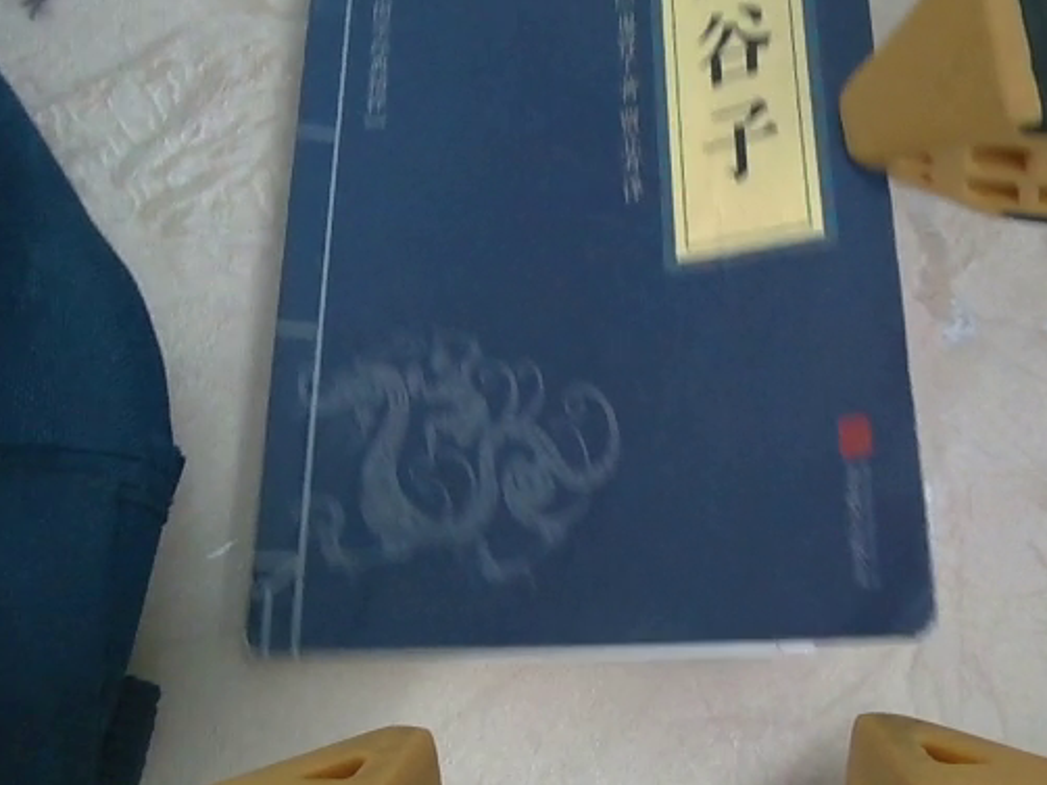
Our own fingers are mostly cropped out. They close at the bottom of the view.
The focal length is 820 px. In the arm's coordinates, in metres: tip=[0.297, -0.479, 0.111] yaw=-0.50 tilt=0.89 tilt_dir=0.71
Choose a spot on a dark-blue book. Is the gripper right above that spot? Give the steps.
Dark-blue book: at (576, 318)
Going straight down, the gripper lands at: (465, 759)
Offset right in the picture: about 0.006 m
Offset up in the picture: about 0.084 m
Picture right, in the arm's axes = (cos(yaw), sin(yaw)) = (cos(-0.50), sin(-0.50)) = (0.878, -0.479)
Picture up, in the arm's axes = (-sin(yaw), cos(yaw)) = (0.479, 0.878)
Move = offset right * picture right + offset up * picture up = 0.006 * (0.878, -0.479) + 0.084 * (0.479, 0.878) = (0.046, 0.071) m
New position = tip + move = (0.297, -0.479) + (0.046, 0.071) = (0.343, -0.408) m
Distance to move = sqrt(0.046^2 + 0.071^2) = 0.085 m
Lined up (within 0.02 m)? 0.085 >= 0.02, so no
